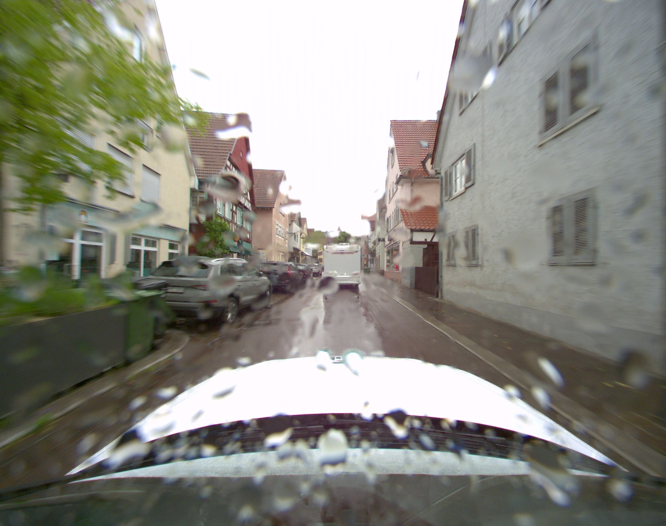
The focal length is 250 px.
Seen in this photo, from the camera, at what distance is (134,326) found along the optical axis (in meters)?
3.71

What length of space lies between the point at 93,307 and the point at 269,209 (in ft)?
82.6

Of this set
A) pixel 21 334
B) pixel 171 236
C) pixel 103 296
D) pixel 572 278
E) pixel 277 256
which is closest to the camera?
pixel 21 334

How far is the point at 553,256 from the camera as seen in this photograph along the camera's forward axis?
4.81 meters

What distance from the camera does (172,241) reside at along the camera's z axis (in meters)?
12.1

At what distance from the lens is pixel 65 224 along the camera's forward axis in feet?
22.4

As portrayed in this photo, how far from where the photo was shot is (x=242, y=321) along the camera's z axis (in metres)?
5.76

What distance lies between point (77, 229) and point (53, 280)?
5.95 meters

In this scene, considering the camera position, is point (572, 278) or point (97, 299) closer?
point (97, 299)

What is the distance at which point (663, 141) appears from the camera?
2253mm

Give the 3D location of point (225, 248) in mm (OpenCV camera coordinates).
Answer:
(-6653, -780, 14808)

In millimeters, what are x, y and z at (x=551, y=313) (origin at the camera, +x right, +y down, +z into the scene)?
(4163, 998, 4856)

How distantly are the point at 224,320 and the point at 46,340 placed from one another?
3029mm

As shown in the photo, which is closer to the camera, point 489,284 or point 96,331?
point 96,331

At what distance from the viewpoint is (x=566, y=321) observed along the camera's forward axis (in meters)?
4.53

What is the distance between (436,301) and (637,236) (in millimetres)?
6105

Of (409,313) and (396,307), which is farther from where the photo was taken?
(396,307)

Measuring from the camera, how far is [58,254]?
6.47m

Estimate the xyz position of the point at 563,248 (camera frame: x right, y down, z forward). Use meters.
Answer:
(4.19, -0.25, 4.63)

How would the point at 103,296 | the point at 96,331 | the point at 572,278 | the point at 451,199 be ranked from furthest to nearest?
the point at 451,199
the point at 572,278
the point at 103,296
the point at 96,331

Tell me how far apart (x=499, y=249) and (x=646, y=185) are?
322 centimetres

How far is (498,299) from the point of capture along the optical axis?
6.48 m

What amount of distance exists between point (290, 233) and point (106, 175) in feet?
102
